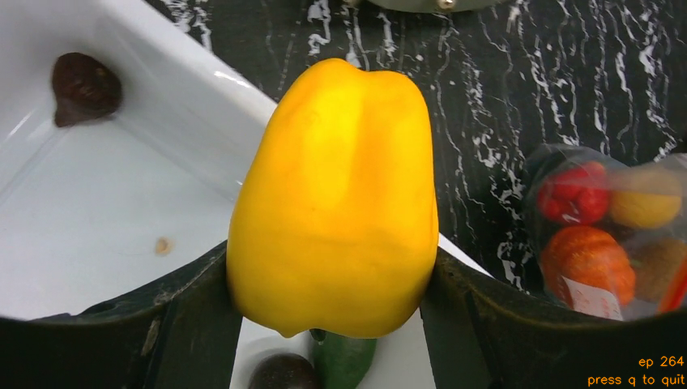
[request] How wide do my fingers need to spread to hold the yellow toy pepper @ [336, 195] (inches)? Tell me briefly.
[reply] Probably around 2.3 in.
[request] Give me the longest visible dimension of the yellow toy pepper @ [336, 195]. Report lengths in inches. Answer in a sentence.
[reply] My estimate is 3.3 in.
